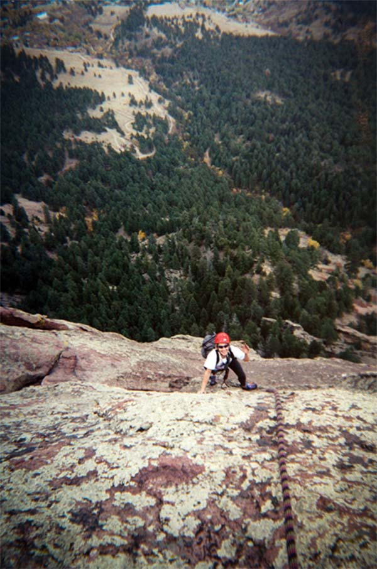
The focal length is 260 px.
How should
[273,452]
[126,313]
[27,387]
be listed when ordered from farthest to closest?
[126,313] → [27,387] → [273,452]

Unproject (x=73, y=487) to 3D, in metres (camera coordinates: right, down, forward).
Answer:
(-2.14, 3.79, 4.84)

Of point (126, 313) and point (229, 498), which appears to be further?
point (126, 313)

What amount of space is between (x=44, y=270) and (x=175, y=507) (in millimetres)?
83325

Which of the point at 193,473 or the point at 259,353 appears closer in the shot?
the point at 193,473

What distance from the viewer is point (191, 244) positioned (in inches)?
2721

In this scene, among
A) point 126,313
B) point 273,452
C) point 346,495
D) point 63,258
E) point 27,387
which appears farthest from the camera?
point 63,258

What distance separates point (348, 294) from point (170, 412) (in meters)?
62.8

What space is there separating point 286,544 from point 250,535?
1.73ft

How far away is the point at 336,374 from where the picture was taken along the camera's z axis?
13219 mm

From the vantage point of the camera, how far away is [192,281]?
5975cm

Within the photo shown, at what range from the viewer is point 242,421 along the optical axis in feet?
21.2

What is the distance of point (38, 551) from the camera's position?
374 cm

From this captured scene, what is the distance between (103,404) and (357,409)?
23.0 ft

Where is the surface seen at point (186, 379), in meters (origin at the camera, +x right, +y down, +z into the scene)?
(-0.11, 4.64, 12.74)

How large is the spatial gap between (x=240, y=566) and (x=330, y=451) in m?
2.88

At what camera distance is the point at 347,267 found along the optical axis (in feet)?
253

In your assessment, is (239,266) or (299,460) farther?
(239,266)

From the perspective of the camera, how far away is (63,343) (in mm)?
13000

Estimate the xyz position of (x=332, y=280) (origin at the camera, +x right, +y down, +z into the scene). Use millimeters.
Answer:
(34566, -983, 62500)

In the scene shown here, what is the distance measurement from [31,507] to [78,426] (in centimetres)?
236

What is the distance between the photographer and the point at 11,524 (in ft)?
13.4

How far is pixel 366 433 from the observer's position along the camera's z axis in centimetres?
591
